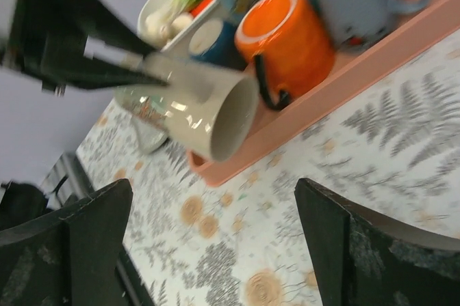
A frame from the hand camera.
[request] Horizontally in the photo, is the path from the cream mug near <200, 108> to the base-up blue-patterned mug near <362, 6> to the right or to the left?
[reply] Right.
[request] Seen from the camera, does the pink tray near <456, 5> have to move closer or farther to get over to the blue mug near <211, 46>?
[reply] Farther.
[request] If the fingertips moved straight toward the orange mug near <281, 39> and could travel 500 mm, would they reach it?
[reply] Yes.
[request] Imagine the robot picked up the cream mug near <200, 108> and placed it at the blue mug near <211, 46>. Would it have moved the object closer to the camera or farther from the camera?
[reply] Farther.
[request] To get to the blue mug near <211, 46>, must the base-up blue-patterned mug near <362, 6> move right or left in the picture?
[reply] Left.
